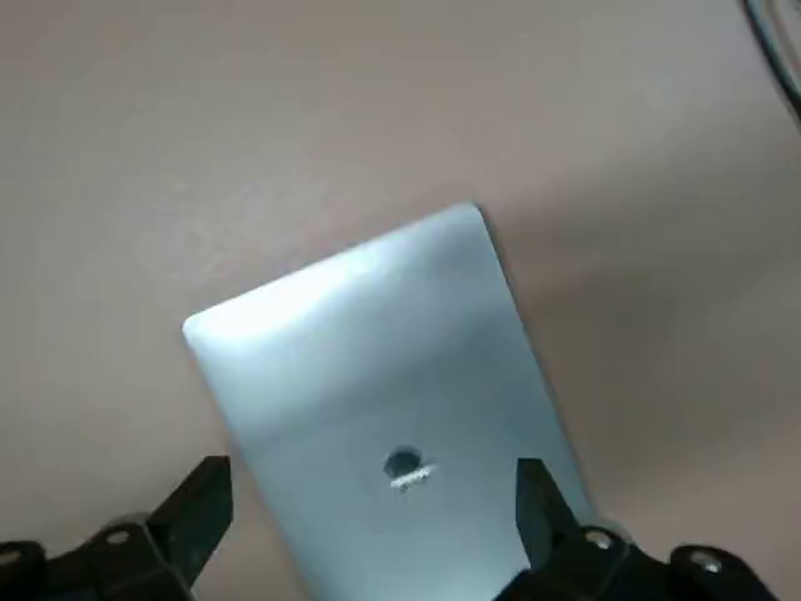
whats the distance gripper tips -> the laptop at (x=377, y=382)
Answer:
0.177 metres
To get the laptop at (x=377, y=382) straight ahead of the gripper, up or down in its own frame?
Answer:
down
